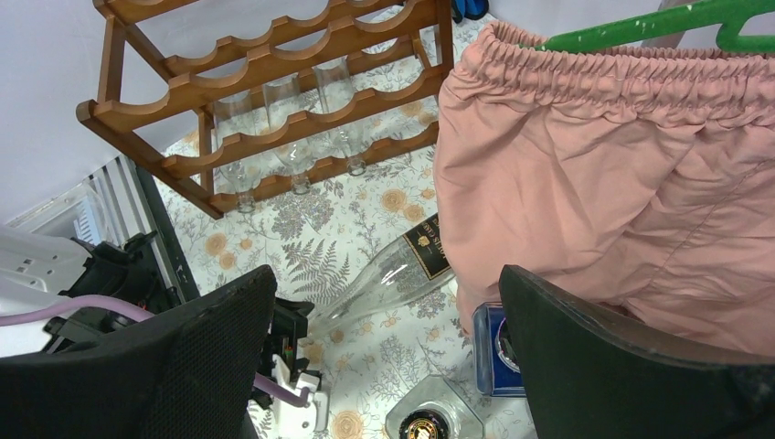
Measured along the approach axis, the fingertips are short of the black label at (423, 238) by 231mm.
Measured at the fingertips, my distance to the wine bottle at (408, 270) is 428mm.
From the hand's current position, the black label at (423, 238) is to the right.
